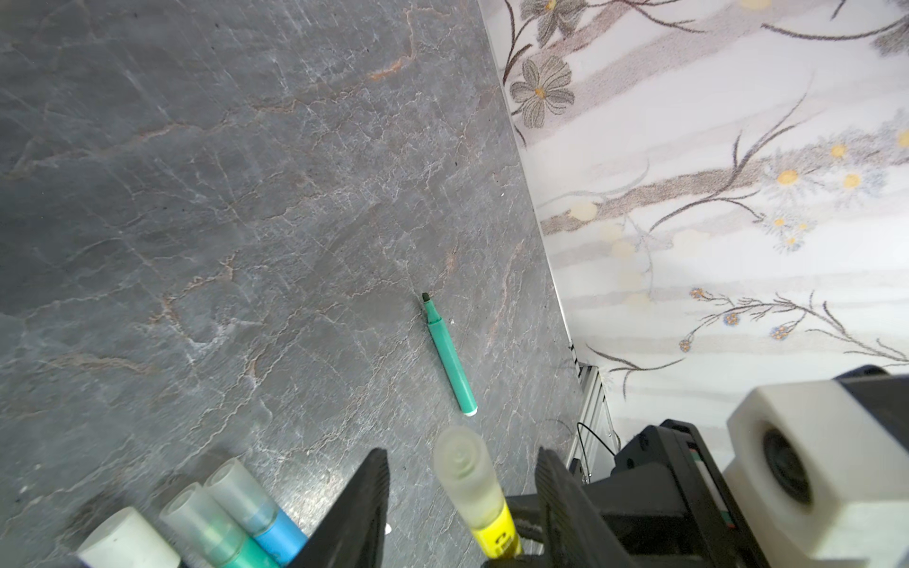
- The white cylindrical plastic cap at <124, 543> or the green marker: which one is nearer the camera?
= white cylindrical plastic cap
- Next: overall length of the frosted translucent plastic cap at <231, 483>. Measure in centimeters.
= 3.8
